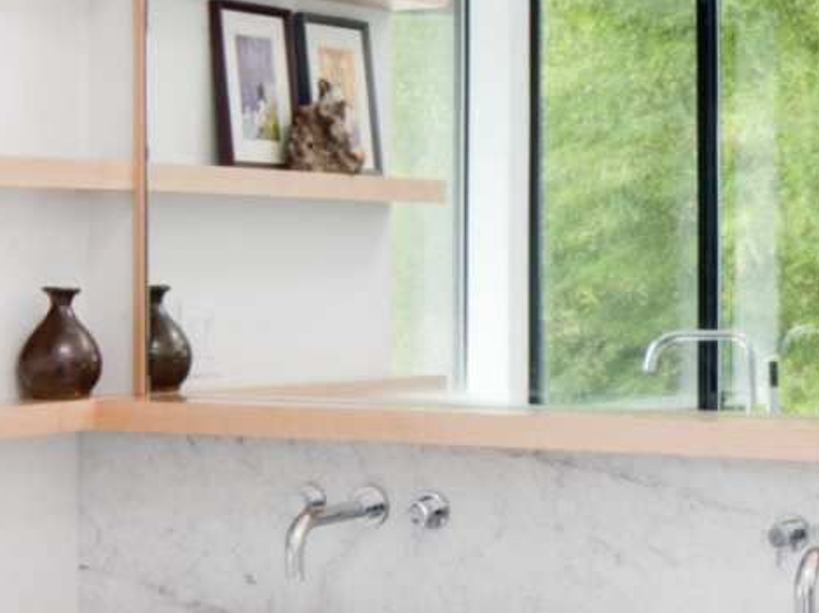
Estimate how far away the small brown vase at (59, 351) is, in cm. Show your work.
Edge pixels: (59, 285), (59, 403)
Actual size: about 16.5 cm
Apparent size = 403 - 285 = 118 px
Focal length: about 2500 px
Depth = focal length * actual size / apparent size = 2500 * 16.5 / 118 = 349.6 cm
